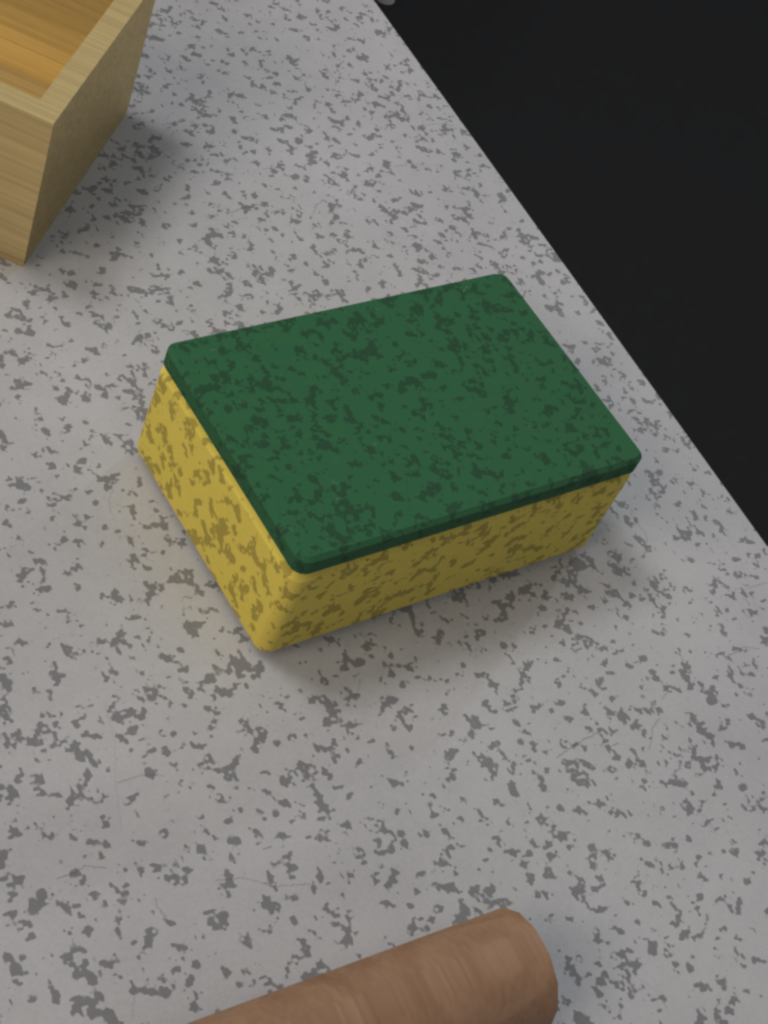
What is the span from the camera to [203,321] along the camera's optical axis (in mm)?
447

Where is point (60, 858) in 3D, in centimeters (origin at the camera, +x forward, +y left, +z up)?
(34.2, 6.4, -6.9)

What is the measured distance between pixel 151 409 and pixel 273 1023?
5.95 inches

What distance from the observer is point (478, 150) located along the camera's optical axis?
0.530m

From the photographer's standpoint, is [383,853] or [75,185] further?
[75,185]

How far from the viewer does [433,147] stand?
524 mm

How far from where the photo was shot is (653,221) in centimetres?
202.2

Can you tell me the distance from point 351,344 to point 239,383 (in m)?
0.033

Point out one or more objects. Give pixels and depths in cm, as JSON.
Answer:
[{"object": "sponge", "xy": [380, 454], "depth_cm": 38.6}]

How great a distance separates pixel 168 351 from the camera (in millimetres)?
386

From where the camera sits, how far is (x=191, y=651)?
382 mm

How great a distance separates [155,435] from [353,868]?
0.111m

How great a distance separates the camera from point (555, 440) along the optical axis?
1.333 ft

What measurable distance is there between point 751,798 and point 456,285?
14.4 cm

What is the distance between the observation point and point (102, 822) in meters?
0.350

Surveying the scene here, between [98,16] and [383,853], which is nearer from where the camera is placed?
[383,853]

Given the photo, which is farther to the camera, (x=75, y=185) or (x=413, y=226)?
(x=413, y=226)

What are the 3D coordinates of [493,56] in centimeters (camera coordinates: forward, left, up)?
(213.2, -13.5, 56.3)
